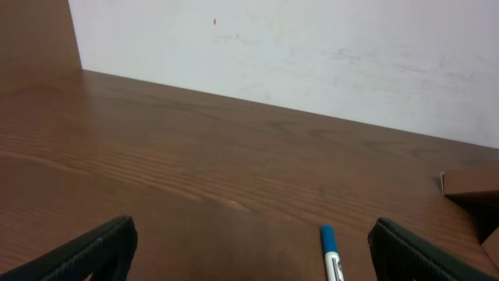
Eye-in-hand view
Q1. From the jaws, how far left or right is the blue marker (millimetres)? Number only. Count right as positive.
A1. 84

Q2. to get to the blue cap, which way does the gripper go and how far on each axis
Measure in millimetres. Number only. Use signs: + is right and down and forward.
A2. (87, 154, 127)

Q3. How far to go forward till I'm level with the blue marker (millimetres)? Number only.
A3. 104

Q4. gripper cam: up or down to line up with the blue marker?
A4. down

